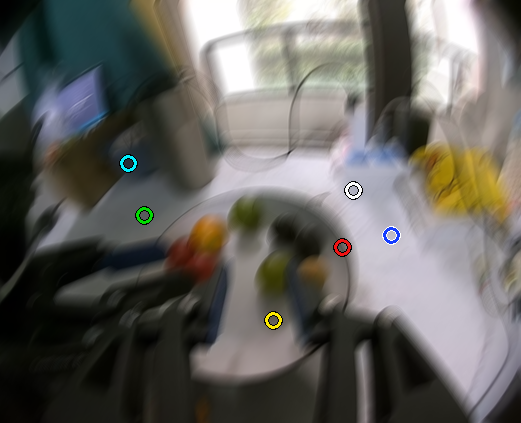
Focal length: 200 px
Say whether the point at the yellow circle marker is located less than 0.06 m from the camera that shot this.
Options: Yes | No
No
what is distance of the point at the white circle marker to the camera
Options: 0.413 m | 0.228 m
0.228 m
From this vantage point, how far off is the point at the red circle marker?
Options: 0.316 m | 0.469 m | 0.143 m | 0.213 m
0.143 m
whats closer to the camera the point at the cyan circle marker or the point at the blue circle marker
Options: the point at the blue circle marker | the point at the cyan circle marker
the point at the blue circle marker
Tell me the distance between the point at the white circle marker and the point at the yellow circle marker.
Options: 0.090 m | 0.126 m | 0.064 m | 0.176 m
0.176 m
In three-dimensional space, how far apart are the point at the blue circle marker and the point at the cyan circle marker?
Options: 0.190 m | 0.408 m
0.408 m
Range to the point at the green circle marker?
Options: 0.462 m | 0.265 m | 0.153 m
0.265 m
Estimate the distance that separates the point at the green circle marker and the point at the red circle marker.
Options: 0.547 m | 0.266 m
0.266 m
